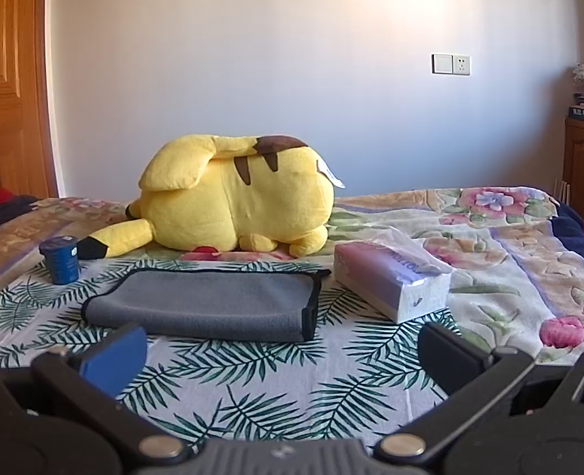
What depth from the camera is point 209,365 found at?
0.402 meters

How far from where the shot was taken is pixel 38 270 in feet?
1.998

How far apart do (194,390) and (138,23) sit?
5.689ft

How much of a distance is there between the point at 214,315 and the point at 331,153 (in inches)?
52.34

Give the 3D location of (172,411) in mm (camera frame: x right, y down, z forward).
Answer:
(-106, 155, 334)

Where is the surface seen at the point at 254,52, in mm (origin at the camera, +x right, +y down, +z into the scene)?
(-152, -765, 1579)

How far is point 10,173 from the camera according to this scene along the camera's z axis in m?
1.472

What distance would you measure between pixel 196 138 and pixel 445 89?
120.8 cm

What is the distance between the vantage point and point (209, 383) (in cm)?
37.4

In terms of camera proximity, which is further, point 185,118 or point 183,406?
point 185,118

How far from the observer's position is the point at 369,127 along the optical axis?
163.5 cm

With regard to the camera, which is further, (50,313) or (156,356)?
(50,313)

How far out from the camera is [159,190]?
28.18 inches

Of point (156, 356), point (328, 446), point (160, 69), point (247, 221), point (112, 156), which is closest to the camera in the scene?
point (328, 446)

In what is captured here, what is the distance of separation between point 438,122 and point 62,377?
172.8 centimetres

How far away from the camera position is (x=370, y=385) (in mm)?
368

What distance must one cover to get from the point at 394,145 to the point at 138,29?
4.064 ft

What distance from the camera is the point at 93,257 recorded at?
0.672 m

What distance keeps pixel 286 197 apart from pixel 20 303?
0.478m

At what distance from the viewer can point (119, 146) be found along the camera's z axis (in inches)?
69.89

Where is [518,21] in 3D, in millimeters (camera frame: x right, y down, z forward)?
(975, -914, 1393)

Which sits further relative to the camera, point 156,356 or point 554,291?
point 554,291

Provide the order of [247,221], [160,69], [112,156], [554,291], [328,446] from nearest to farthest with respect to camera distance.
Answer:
1. [328,446]
2. [554,291]
3. [247,221]
4. [160,69]
5. [112,156]
